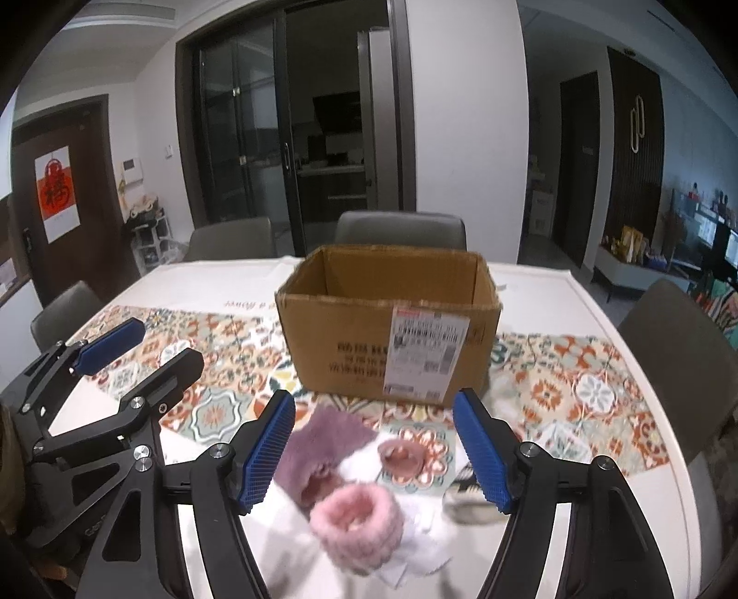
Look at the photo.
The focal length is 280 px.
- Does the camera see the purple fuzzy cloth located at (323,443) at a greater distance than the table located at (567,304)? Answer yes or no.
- No.
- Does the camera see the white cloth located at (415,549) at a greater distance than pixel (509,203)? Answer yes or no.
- No.
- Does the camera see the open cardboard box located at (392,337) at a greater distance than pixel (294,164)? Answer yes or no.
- No.
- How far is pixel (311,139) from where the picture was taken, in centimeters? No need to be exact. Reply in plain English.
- In camera coordinates, pixel (311,139) has a depth of 316 cm.
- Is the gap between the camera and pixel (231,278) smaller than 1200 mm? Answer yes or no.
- Yes.
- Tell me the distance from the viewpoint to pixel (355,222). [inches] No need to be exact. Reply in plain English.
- Pixel (355,222) lies at roughly 30 in from the camera.
